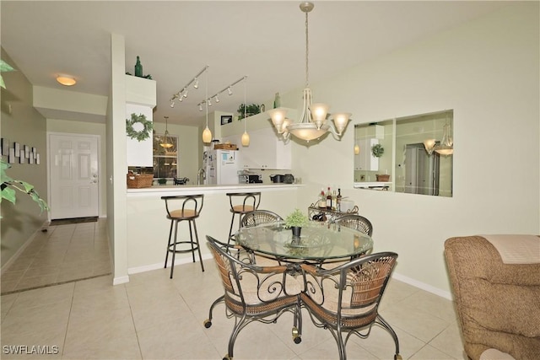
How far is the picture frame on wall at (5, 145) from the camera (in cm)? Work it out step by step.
Edge pixels: (4, 138), (4, 156)
Physical size ≈ 22.2 cm
Size in pixels = 156 − 138 = 18 px
Focal length ≈ 270 px
Depth = focal length × physical size ÷ size in pixels = 270 × 22.2 ÷ 18 = 333.0 cm
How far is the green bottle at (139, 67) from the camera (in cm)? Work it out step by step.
Edge pixels: (138, 55), (139, 76)
Physical size ≈ 27.0 cm
Size in pixels = √((139 − 138)² + (76 − 55)²) = 21 px
Depth = focal length × physical size ÷ size in pixels = 270 × 27.0 ÷ 21 = 347.1 cm
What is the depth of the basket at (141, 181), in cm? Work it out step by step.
Edge pixels: (126, 180), (153, 180)
Physical size ≈ 33.9 cm
Size in pixels = 153 − 126 = 27 px
Depth = focal length × physical size ÷ size in pixels = 270 × 33.9 ÷ 27 = 339.0 cm
